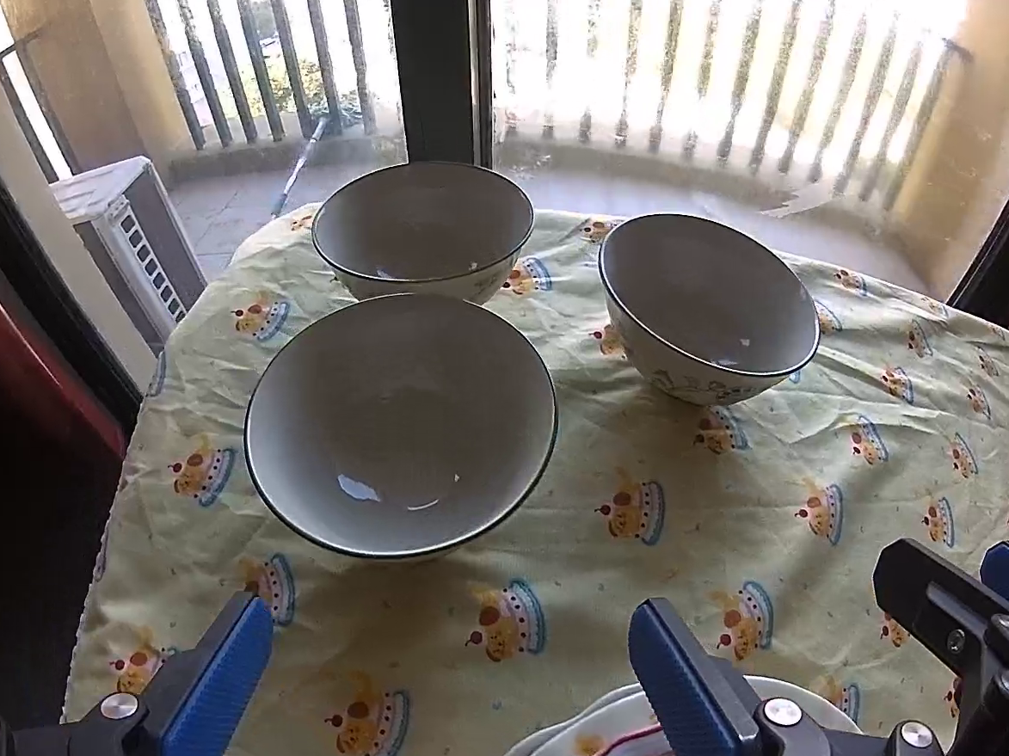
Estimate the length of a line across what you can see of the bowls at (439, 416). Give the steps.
Real size ≈ 12.6 cm
Endpoints: (248, 465), (554, 388)
Size in the image = √((554 - 248)² + (465 - 388)²) = 316 px
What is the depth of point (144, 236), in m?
1.17
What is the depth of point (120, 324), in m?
1.06
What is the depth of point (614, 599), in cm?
23.2
